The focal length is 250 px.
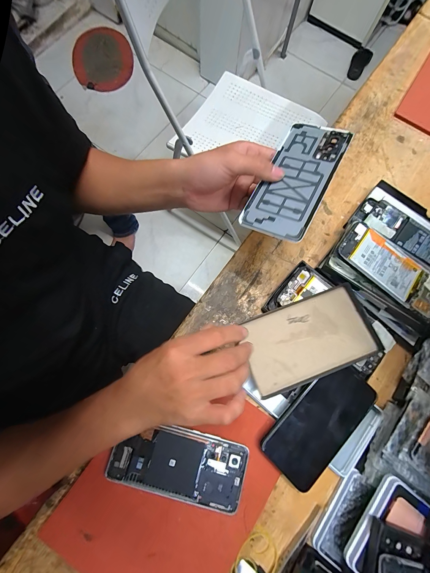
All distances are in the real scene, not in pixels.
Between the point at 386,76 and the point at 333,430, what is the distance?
2.108 ft

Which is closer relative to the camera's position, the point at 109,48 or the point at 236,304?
the point at 236,304

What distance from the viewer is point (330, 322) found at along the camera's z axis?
336 mm

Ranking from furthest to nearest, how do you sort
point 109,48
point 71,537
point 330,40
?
point 330,40 → point 109,48 → point 71,537

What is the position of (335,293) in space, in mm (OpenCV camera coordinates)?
(169, 9, 345)

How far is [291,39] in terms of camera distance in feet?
4.401

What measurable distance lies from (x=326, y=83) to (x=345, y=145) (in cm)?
154.0

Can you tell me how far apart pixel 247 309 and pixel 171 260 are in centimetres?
79.4

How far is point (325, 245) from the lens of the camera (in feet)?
1.295

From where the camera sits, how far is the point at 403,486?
265 millimetres

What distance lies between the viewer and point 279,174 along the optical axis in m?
0.281

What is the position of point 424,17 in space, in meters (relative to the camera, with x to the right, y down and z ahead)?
(0.448, -0.575, 0.525)

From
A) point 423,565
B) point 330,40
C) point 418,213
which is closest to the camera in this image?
point 423,565

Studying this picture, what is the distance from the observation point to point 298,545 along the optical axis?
11.49 inches

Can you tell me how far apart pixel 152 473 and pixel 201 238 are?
0.952 metres

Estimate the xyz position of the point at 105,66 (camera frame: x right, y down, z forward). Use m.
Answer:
(-0.551, -1.113, 1.241)

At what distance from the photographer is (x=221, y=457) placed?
0.990 ft

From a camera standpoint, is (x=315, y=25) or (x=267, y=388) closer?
(x=267, y=388)

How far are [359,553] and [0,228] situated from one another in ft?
1.557

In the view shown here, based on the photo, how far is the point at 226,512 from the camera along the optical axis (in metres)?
0.290

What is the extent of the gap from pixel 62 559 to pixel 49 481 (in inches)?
4.41

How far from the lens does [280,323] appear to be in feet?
1.112

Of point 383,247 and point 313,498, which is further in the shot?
point 383,247
